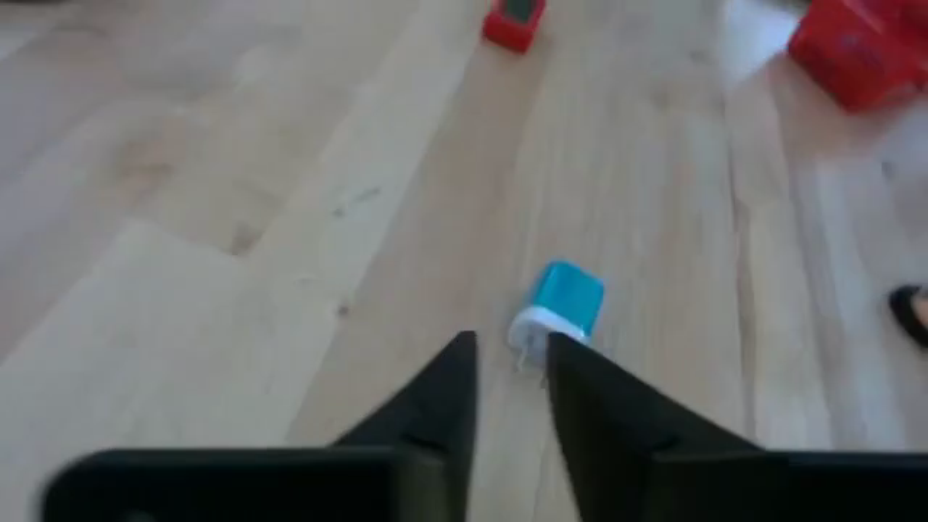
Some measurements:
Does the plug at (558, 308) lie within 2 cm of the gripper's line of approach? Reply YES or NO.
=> NO.
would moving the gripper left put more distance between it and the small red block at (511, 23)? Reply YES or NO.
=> YES.
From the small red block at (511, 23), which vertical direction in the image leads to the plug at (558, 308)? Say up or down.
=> Down.
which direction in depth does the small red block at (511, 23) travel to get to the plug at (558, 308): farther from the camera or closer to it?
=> Closer.
